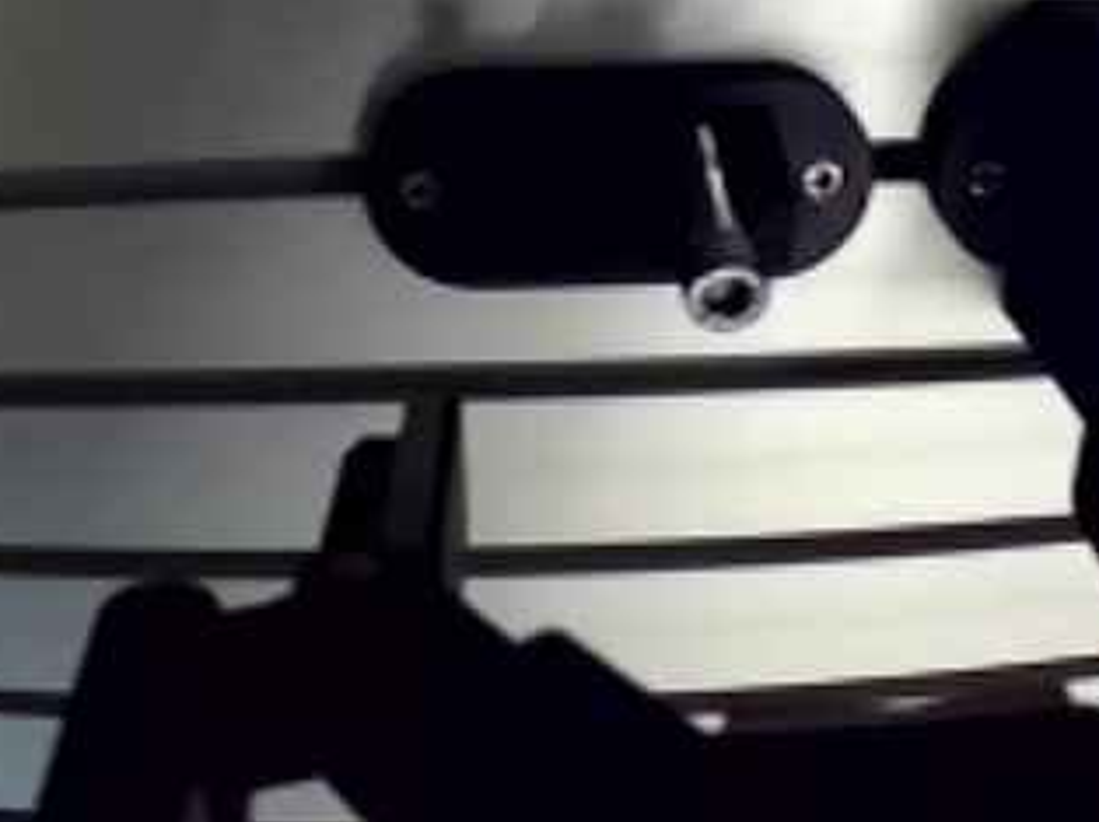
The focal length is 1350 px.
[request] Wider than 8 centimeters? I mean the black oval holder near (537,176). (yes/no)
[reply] no
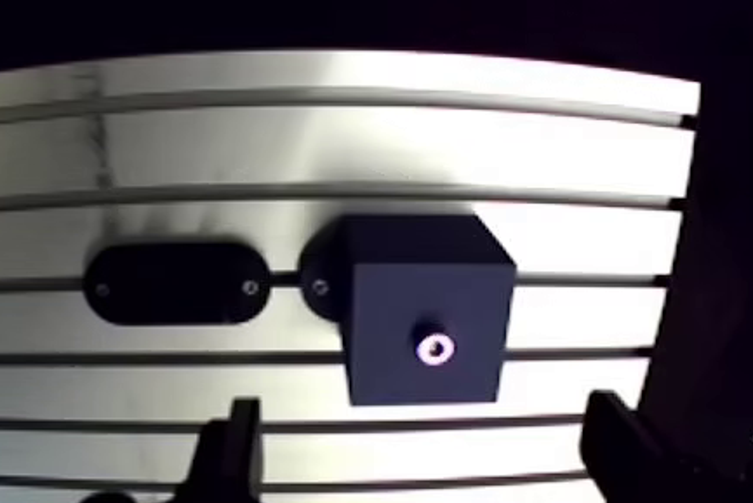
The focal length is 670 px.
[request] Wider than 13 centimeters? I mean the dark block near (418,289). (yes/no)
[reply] no
